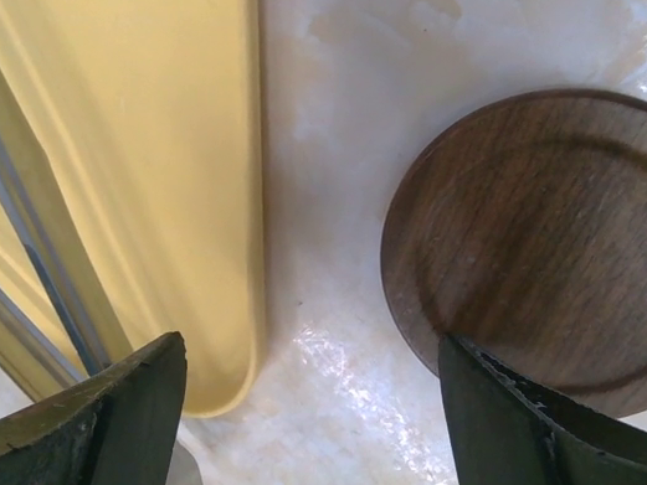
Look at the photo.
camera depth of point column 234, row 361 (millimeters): 189
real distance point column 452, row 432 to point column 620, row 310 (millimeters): 52
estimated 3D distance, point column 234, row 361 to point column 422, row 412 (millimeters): 68
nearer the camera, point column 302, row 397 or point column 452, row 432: point column 452, row 432
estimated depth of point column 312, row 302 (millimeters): 174
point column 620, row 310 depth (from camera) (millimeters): 132
